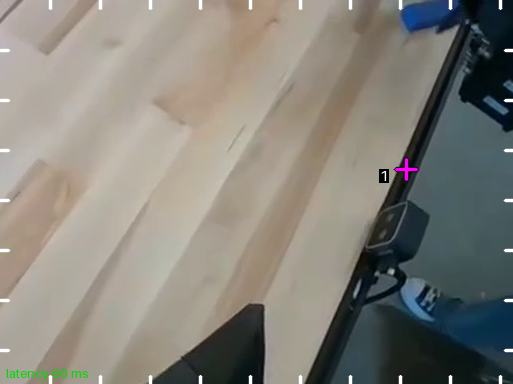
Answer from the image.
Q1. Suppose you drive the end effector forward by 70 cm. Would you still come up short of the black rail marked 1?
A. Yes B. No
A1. B

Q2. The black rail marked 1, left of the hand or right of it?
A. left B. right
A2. B

